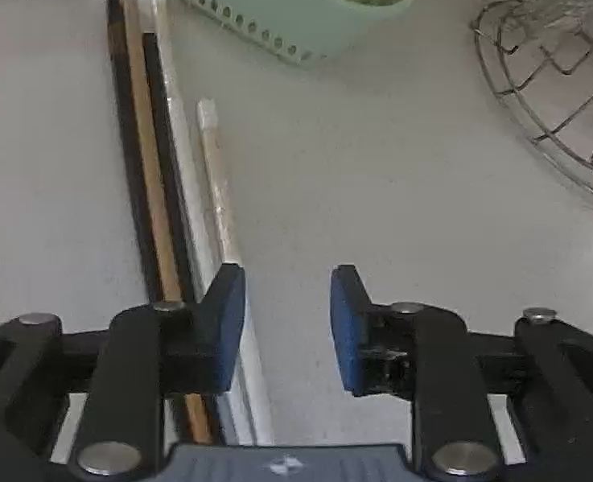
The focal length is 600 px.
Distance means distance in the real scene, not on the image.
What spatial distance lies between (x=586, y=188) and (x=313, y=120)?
0.172m

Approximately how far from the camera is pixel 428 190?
0.920 feet

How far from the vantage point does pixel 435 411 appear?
0.072 m

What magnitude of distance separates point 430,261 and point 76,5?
20.1cm

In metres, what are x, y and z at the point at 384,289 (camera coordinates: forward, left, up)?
(0.246, -0.036, -0.020)

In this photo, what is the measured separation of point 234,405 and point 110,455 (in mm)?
143

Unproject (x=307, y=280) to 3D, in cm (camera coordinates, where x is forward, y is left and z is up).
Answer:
(23.6, -0.4, -1.5)

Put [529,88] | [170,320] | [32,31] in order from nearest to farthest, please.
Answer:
[170,320] → [32,31] → [529,88]

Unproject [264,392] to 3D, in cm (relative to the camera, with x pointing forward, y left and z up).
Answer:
(20.9, 1.1, -5.4)

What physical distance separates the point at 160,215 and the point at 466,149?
0.543 ft

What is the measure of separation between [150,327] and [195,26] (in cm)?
21.6

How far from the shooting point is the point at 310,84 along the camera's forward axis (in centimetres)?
28.4

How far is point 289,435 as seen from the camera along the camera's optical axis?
20.5 cm

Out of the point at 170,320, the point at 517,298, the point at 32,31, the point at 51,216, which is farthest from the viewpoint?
the point at 517,298

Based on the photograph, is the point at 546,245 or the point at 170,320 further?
the point at 546,245

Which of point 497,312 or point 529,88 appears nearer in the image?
point 497,312

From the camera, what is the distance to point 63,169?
0.218 m

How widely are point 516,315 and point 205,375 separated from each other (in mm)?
205

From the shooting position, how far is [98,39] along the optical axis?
0.251 metres

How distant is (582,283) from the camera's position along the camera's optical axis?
29.1 centimetres

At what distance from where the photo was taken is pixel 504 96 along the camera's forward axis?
1.105 ft

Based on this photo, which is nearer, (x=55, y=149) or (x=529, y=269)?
(x=55, y=149)

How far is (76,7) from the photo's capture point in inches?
10.00
